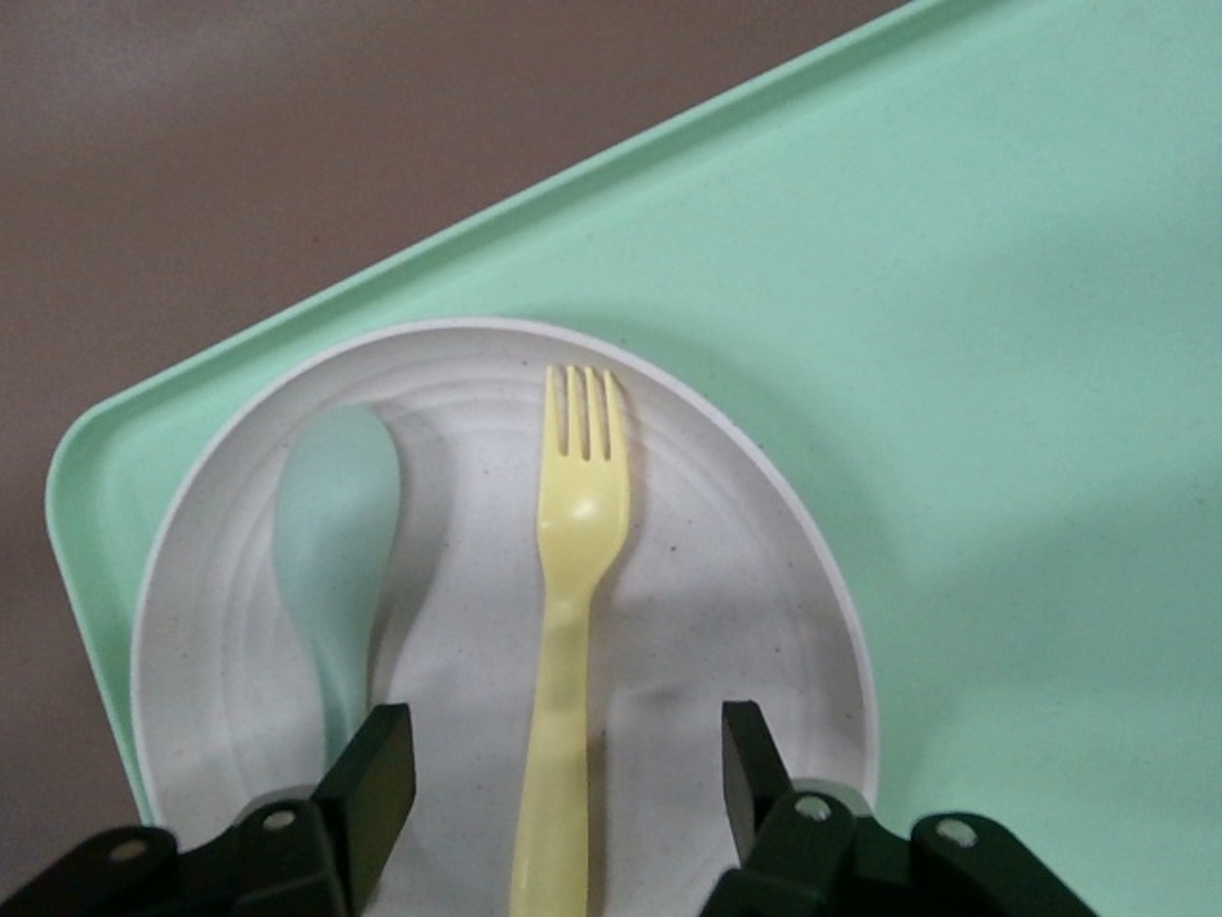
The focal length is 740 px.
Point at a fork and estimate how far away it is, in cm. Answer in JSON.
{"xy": [573, 593], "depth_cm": 19.0}
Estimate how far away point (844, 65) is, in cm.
18.2
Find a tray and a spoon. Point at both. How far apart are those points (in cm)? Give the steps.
Tray: at (991, 381), depth ≈ 17.8 cm
Spoon: at (342, 535), depth ≈ 18.9 cm
Offset across the image ≈ 16.6 cm
Depth offset = 18.9 − 17.8 = 1.1 cm
Total distance = √(offset across the image² + depth offset²) = √(16.6² + 1.1²) = 16.6 cm
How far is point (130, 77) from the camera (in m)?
0.237
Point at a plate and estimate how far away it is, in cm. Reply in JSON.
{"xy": [724, 633], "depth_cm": 19.0}
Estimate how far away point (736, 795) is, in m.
0.138
